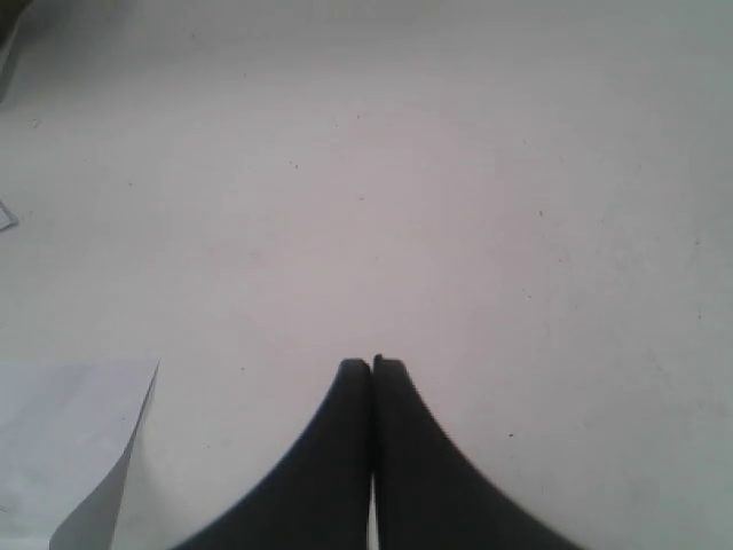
**From where the camera stands, is the pale sheet at (57, 448) or pixel (62, 259) closer?
Options: pixel (62, 259) | the pale sheet at (57, 448)**
the pale sheet at (57, 448)

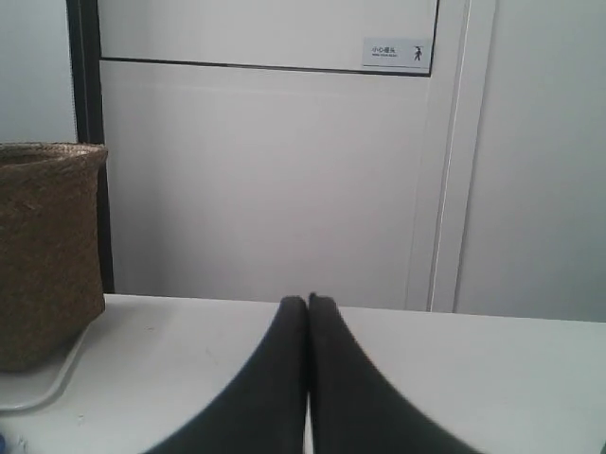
**From where the camera stands, is pixel (172, 169) or the woven brown basket at (48, 251) closer?
Options: the woven brown basket at (48, 251) | pixel (172, 169)**
the woven brown basket at (48, 251)

